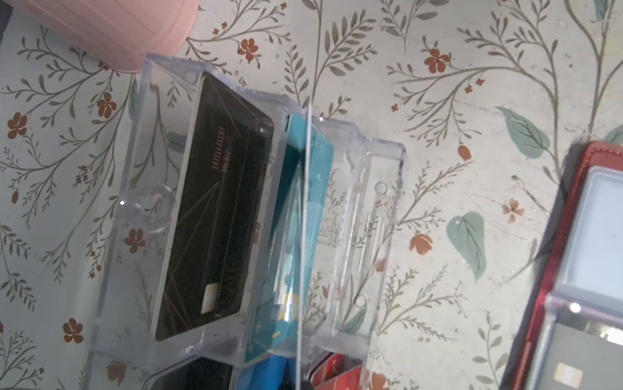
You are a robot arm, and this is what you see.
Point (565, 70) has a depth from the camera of 19 centimeters.
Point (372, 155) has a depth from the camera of 20 centimeters.
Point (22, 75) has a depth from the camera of 24 centimeters.
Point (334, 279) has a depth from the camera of 20 centimeters.
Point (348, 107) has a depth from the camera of 21 centimeters.
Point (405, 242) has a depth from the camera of 19 centimeters.
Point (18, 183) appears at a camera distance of 24 centimeters.
